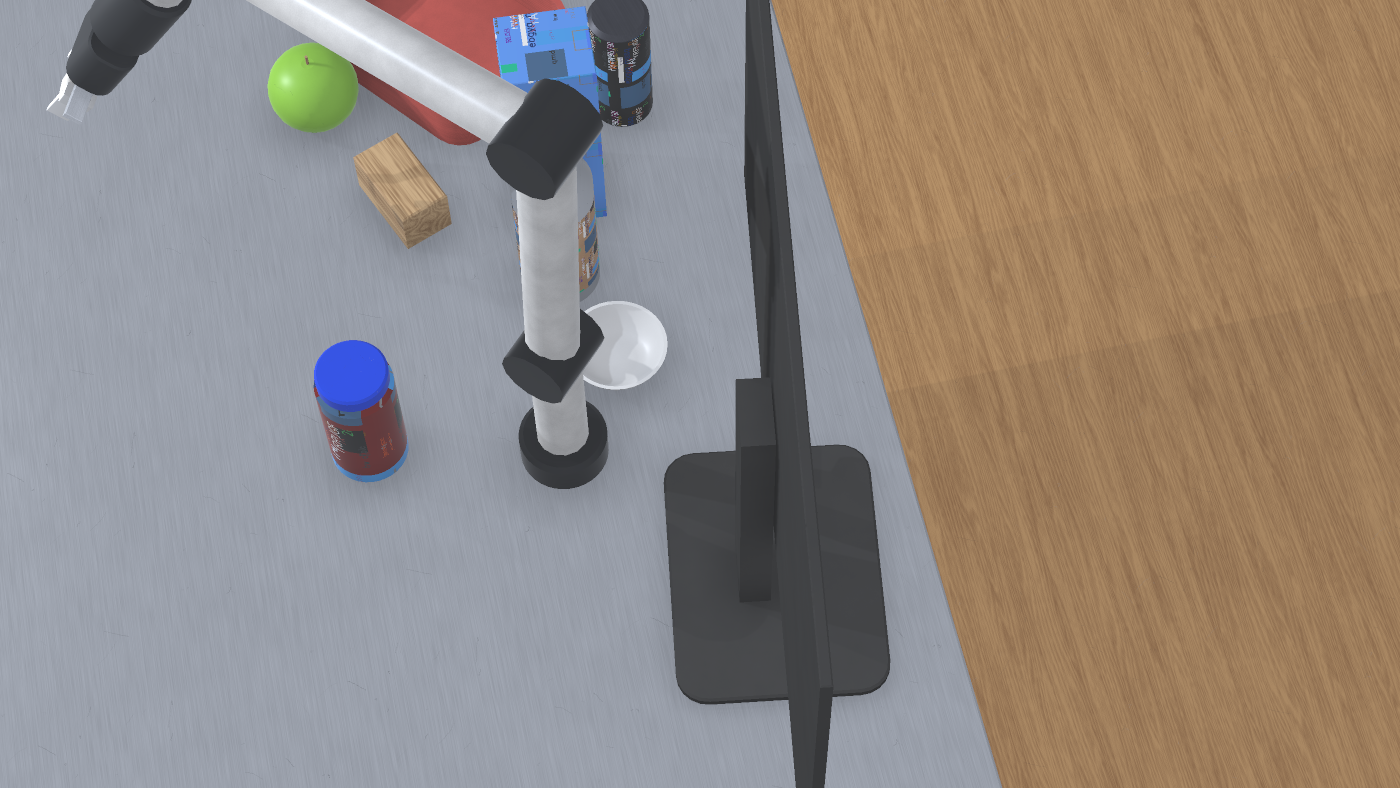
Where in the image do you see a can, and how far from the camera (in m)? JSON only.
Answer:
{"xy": [622, 60], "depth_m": 2.304}

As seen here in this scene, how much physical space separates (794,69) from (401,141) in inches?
45.65

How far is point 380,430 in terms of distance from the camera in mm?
2157

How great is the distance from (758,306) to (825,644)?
536 millimetres

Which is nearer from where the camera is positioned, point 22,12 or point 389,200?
point 389,200

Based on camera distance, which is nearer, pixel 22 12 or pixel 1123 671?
pixel 22 12

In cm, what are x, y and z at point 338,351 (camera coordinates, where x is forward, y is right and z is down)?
(213.3, -28.5, -3.3)

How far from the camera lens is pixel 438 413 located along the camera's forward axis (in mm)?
2261

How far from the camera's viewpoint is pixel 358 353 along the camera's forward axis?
2.132 m

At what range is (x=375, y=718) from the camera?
6.993 feet

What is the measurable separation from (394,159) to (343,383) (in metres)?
0.283

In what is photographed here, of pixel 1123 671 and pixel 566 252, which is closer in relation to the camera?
pixel 566 252

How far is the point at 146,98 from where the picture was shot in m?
2.416

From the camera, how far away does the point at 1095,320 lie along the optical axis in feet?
10.619

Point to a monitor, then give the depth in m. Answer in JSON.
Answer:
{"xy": [779, 491], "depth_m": 1.951}

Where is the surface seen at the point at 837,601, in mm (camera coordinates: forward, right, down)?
(2165, 110, 166)

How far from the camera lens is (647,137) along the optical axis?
7.845 ft

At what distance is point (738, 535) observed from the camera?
2.097m

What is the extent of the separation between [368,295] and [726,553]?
0.394 metres
